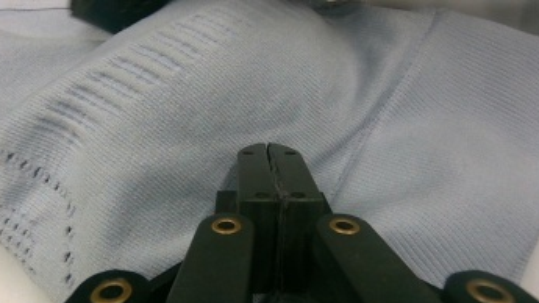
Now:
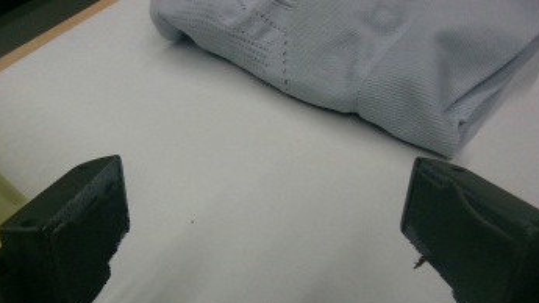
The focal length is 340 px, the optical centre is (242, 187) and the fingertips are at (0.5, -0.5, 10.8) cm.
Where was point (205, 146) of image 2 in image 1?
out of view
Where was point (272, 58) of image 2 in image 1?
[42, 260]
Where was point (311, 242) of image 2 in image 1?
out of view
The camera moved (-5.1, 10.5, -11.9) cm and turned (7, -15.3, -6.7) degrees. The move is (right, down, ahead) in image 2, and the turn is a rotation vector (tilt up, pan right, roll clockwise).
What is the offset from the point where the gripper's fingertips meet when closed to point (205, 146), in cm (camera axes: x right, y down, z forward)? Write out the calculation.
In image 1: out of view, so can't triangulate
Depth ≈ 21.5 cm
Right of the camera = (x - centre x) * depth / focal length = (205 - 242) * 21.5 / 340 = -2.3 cm
Down from the camera = (y - centre y) * depth / focal length = (146 - 187) * 21.5 / 340 = -2.6 cm
From the fingertips = (right, down, depth) - fingertips = (-2.3, -2.6, 21.5) - (0.5, -0.5, 10.8) = (-2.8, -2.1, 10.7) cm
Between the fingers? no
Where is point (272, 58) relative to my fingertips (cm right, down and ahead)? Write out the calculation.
In image 1: (42, 260)
Lens distortion: small
Corrected for the turn = (42, 260) rotated by (-7, 15.3, 6.7) degrees = (137, 277)
Disparity in y = 277 - 58 = 219 px
Pixels from centre = 277 - 187 = 90 px
Depth = (focal length * move down - pixels from centre * move ahead) / disparity = (340 * 10.5 - 90 * (-11.9)) / 219 = (3570 - (-1071)) / 219 = 4641 / 219 = 21.2 cm
Right of the camera = (x - centre x) * depth / focal length = (272 - 242) * 21.2 / 340 = 1.9 cm
Down from the camera = (y - centre y) * depth / focal length = (58 - 187) * 21.2 / 340 = -8.0 cm
From the fingertips = (right, down, depth) - fingertips = (1.9, -8.0, 21.2) - (0.5, -0.5, 10.8) = (1.4, -7.5, 10.4) cm
Between the fingers? no
